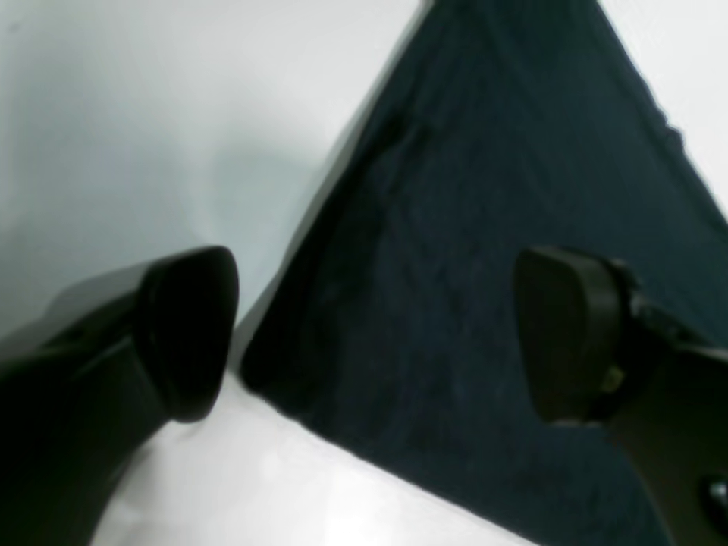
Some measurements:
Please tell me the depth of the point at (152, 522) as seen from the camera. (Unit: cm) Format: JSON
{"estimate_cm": 10.7}
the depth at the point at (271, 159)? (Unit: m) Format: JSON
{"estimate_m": 0.138}
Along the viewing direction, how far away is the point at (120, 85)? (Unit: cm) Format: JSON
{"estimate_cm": 11.8}
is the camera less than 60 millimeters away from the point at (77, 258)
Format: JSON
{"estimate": false}
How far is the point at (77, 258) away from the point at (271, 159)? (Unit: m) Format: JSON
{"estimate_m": 0.062}
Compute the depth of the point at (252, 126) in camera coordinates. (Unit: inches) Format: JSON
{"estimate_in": 5.3}
